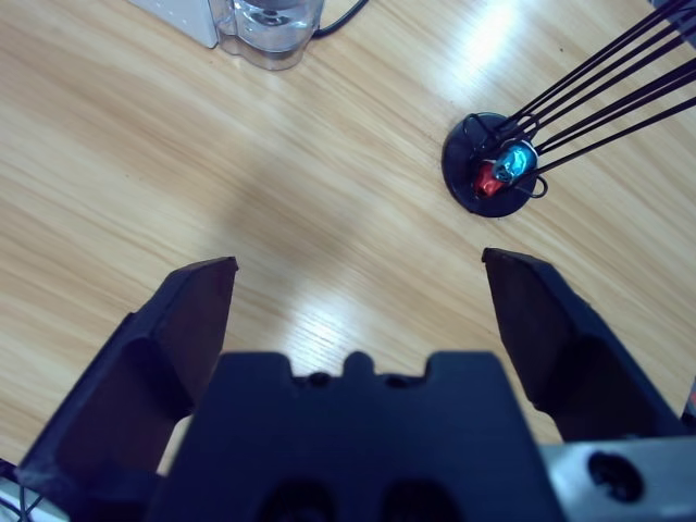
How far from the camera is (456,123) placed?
0.34m

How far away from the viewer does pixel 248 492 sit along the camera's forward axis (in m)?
0.04

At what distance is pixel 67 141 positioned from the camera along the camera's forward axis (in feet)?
0.85

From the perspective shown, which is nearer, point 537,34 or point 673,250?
point 537,34

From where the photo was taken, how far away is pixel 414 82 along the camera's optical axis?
332 millimetres

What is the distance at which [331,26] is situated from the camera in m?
0.31

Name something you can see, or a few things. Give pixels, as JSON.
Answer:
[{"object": "black wire stand", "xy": [495, 174]}]

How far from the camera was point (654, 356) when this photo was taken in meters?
0.40

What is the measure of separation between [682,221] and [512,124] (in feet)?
0.93

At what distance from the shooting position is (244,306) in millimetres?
287

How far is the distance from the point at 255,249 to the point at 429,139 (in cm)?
20.8

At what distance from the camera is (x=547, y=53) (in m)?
0.37

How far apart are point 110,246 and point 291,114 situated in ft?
0.64

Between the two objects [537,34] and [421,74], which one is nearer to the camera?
[421,74]

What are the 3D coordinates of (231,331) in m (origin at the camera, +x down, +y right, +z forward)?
(0.049, -0.111, 0.284)

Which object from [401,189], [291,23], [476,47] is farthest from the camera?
[476,47]

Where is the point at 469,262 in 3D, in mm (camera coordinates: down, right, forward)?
(-14, 119, 341)

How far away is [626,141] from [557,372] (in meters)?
0.47
